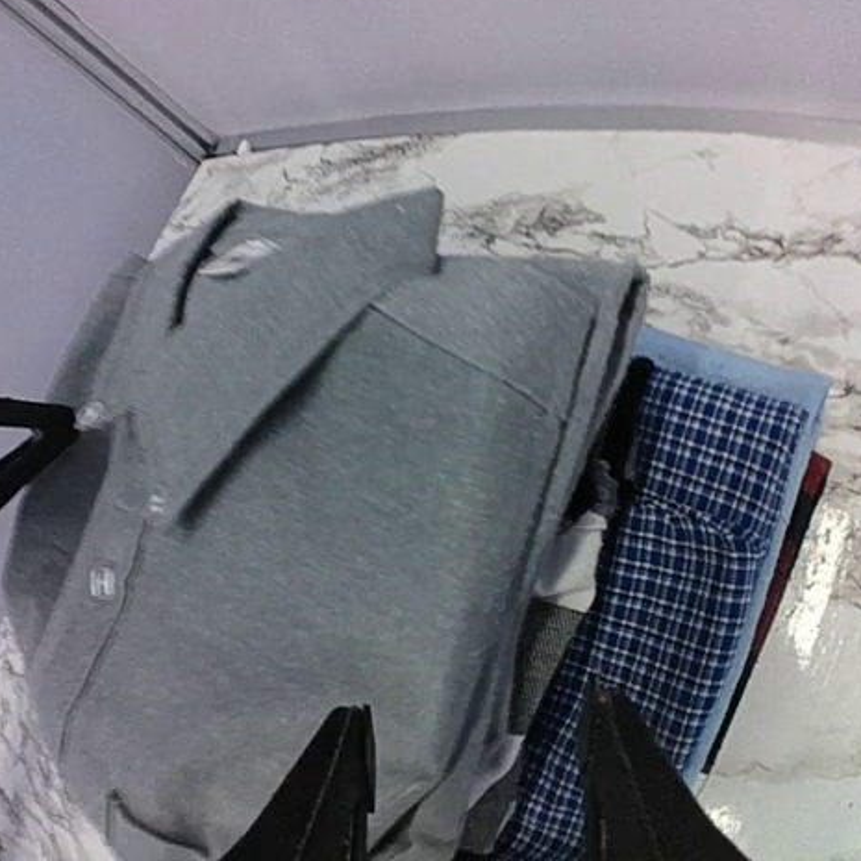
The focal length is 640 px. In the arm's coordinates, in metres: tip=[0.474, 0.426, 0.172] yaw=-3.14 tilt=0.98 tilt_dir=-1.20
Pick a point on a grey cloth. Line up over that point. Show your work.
Grey cloth: at (297, 519)
Spot straight below the gripper: (654, 696)
Error right in the image ≈ -0.053 m
Error up in the image ≈ 0.047 m
Image right, in the arm's axes = (cos(yaw), sin(yaw)) = (cos(-3.14), sin(-3.14)) = (-1.000, -0.002)
Image up, in the arm's axes = (-sin(yaw), cos(yaw)) = (0.002, -1.000)
Move = error right × image right + error up × image up = -0.053 × (-1.000, -0.002) + 0.047 × (0.002, -1.000) = (0.053, -0.047) m
Target = tip + move = (0.474, 0.426) + (0.053, -0.047) = (0.527, 0.379) m
Length of the move = √(0.053² + (-0.047)²) = 0.071 m
Lined up to begin with (within 0.02 m)? 0.071 ≥ 0.02, so no
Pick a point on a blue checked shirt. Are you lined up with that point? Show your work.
Blue checked shirt: at (663, 624)
Spot straight below the gripper: (654, 696)
Error right in the image ≈ 0.017 m
Error up in the image ≈ 0.023 m
Image right, in the arm's axes = (cos(yaw), sin(yaw)) = (cos(-3.14), sin(-3.14)) = (-1.000, -0.002)
Image up, in the arm's axes = (-sin(yaw), cos(yaw)) = (0.002, -1.000)
Move = error right × image right + error up × image up = 0.017 × (-1.000, -0.002) + 0.023 × (0.002, -1.000) = (-0.017, -0.023) m
Target = tip + move = (0.474, 0.426) + (-0.017, -0.023) = (0.457, 0.403) m
Length of the move = √((-0.017)² + (-0.023)²) = 0.029 m
Lined up (within 0.02 m)? 0.029 ≥ 0.02, so no
